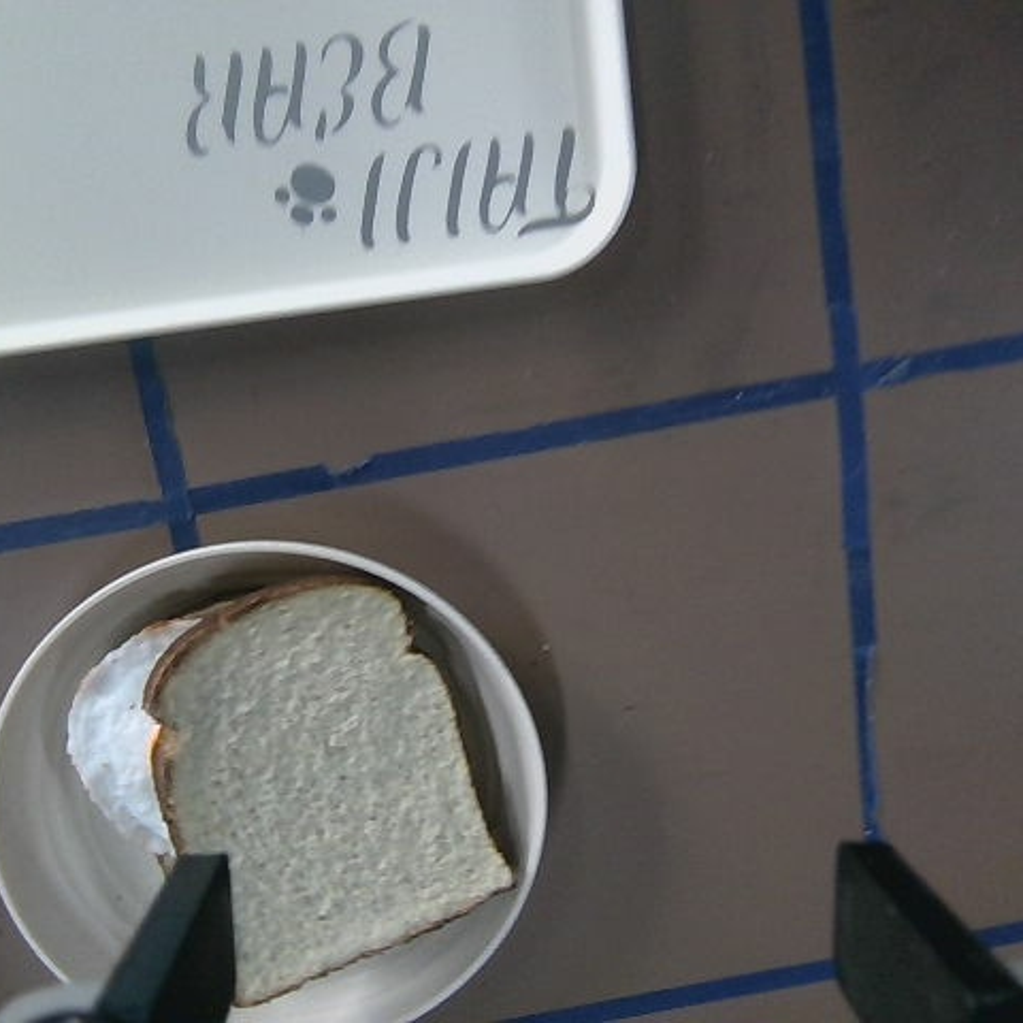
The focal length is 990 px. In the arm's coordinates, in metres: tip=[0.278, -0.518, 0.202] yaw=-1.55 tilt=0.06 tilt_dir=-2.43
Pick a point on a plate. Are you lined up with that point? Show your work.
Plate: pixel (77, 885)
Where the gripper would land: (467, 593)
Error right in the picture ≈ -0.148 m
Error up in the picture ≈ -0.107 m
Picture right, in the arm's axes = (cos(yaw), sin(yaw)) = (cos(-1.55), sin(-1.55)) = (0.021, -1.000)
Picture up, in the arm's axes = (-sin(yaw), cos(yaw)) = (1.000, 0.021)
Move = error right × picture right + error up × picture up = -0.148 × (0.021, -1.000) + (-0.107) × (1.000, 0.021) = (-0.110, 0.146) m
New position = tip + move = (0.278, -0.518) + (-0.110, 0.146) = (0.168, -0.372) m
Distance to move = √((-0.110)² + 0.146²) = 0.183 m
Lined up (within 0.02 m)? 0.183 ≥ 0.02, so no
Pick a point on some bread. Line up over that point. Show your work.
Bread: pixel (310, 761)
Where the gripper would land: (467, 593)
Error right in the picture ≈ -0.056 m
Error up in the picture ≈ -0.050 m
Picture right, in the arm's axes = (cos(yaw), sin(yaw)) = (cos(-1.55), sin(-1.55)) = (0.021, -1.000)
Picture up, in the arm's axes = (-sin(yaw), cos(yaw)) = (1.000, 0.021)
Move = error right × picture right + error up × picture up = -0.056 × (0.021, -1.000) + (-0.050) × (1.000, 0.021) = (-0.051, 0.055) m
New position = tip + move = (0.278, -0.518) + (-0.051, 0.055) = (0.227, -0.463) m
Distance to move = √((-0.051)² + 0.055²) = 0.075 m
Lined up already (within 0.02 m)? 0.075 ≥ 0.02, so no
